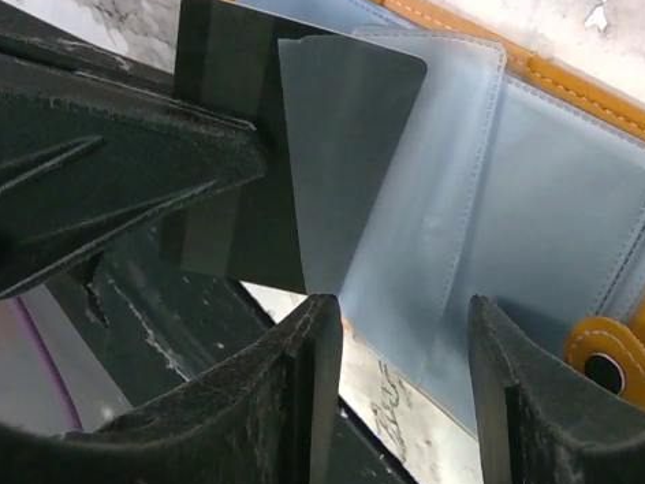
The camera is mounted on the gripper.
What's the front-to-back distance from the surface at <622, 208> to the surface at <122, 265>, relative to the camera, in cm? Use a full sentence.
The offset in depth of the surface at <122, 265> relative to the surface at <622, 208> is 18.4 cm.

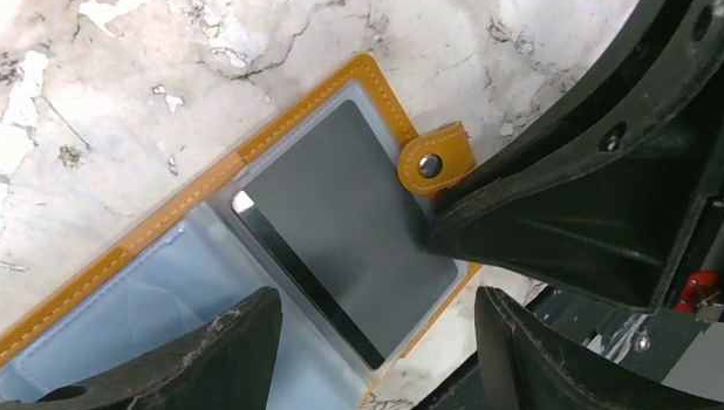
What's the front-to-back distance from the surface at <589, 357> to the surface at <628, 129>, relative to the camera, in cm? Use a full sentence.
The offset in depth of the surface at <628, 129> relative to the surface at <589, 357> is 3.8 cm.

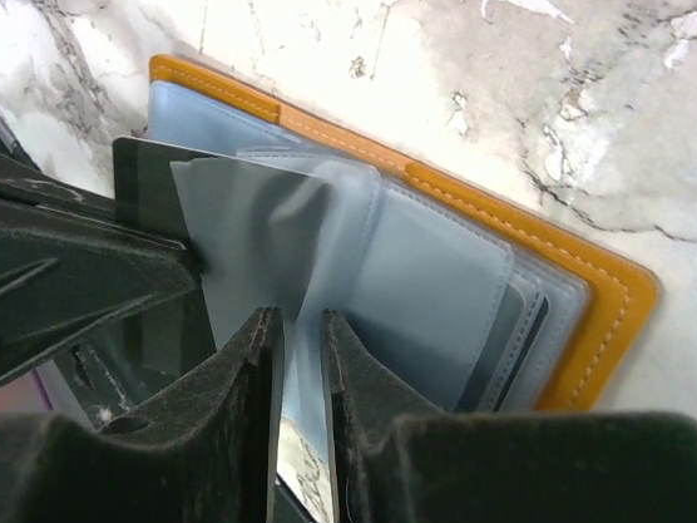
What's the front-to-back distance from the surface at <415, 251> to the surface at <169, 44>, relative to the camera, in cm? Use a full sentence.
The offset in depth of the surface at <169, 44> relative to the surface at <415, 251> is 5.8 cm.

